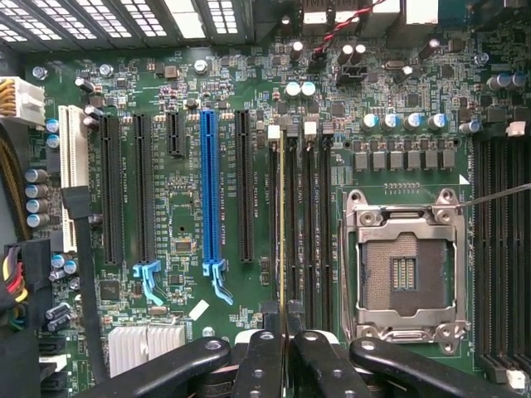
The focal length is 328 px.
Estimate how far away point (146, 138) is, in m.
0.196
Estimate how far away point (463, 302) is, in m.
0.199
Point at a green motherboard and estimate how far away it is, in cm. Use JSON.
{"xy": [183, 225], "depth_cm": 20.2}
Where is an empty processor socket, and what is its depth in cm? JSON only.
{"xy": [404, 273], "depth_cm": 19.9}
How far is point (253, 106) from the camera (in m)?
0.200
